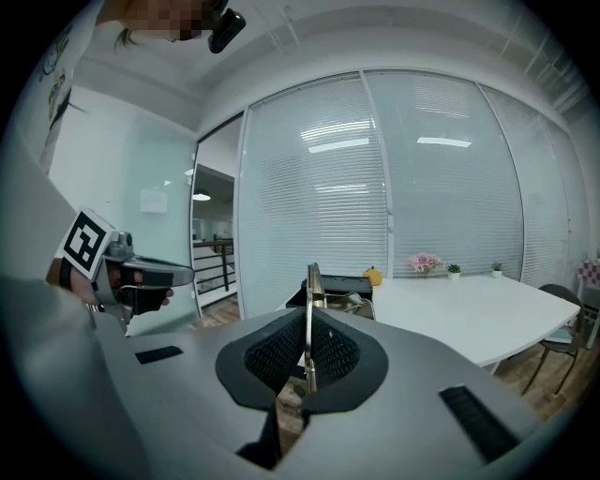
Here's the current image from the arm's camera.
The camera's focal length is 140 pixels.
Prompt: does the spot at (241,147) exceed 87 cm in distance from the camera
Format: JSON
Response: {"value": true}

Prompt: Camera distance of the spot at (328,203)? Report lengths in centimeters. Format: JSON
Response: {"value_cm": 82.0}

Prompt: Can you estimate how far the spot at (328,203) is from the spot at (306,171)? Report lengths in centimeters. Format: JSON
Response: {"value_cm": 27.3}

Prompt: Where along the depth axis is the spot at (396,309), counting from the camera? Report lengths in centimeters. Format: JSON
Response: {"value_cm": 38.5}

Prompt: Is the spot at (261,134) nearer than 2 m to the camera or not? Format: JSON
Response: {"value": true}

